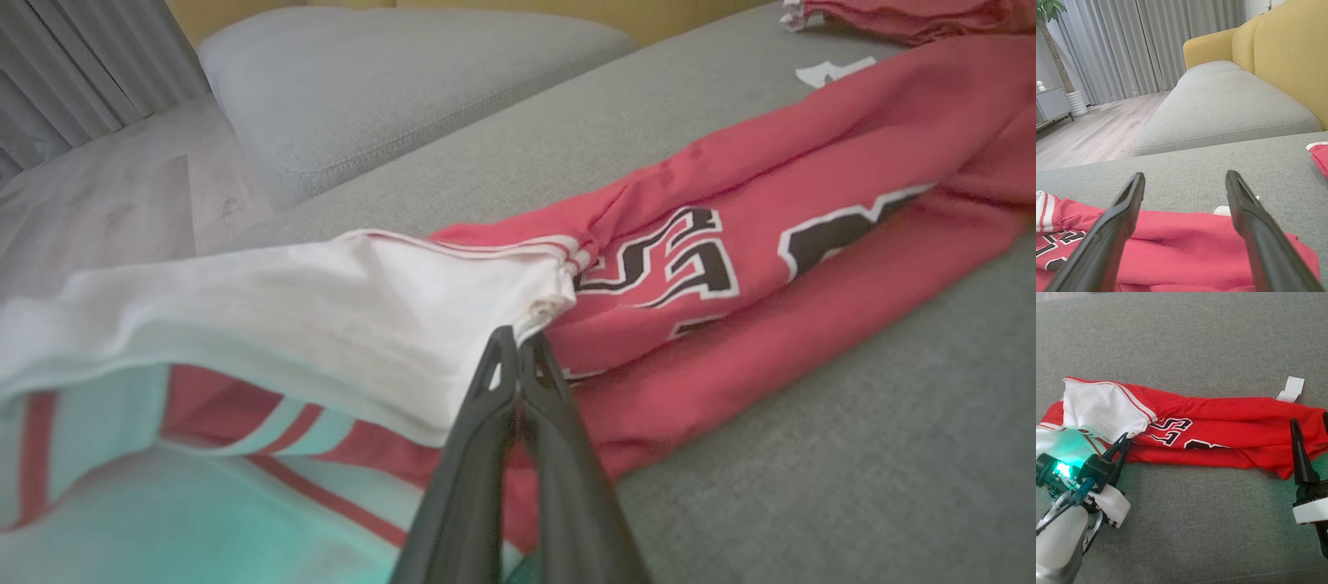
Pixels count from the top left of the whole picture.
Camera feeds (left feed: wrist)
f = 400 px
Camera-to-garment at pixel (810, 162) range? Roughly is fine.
The z-distance from the camera to the garment at pixel (810, 162) is 15 cm.
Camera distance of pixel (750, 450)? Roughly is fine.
In camera coordinates, pixel (750, 450) has a depth of 11 cm.
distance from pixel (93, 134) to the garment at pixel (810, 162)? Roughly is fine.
Between pixel (93, 134) and the garment at pixel (810, 162), the distance is 374 cm.
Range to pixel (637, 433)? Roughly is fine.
Along the camera's viewing axis, pixel (637, 433) is 10 cm out.
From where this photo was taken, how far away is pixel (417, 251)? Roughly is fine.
Pixel (417, 251) is at a depth of 15 cm.
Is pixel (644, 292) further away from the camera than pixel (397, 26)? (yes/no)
no
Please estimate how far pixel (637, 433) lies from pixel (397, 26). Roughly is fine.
As the crow flies, pixel (637, 433) to pixel (397, 26) is 91 cm.
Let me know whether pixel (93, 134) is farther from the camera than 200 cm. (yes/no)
yes
